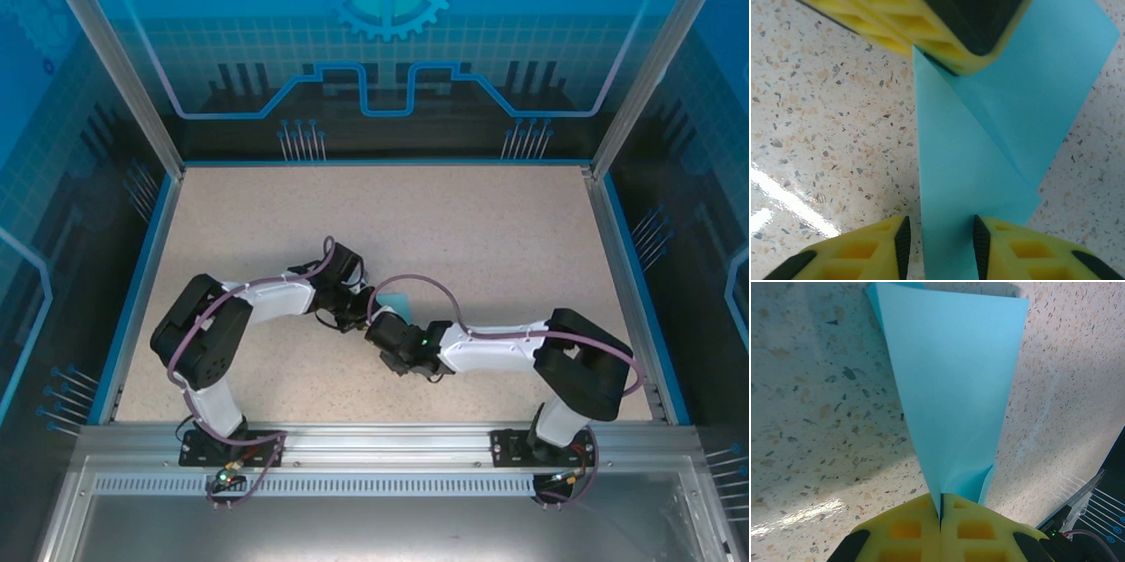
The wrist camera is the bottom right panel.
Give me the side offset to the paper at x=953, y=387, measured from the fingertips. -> 0.5 centimetres right, more or less.
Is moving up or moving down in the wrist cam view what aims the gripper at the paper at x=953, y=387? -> Up, in the image.
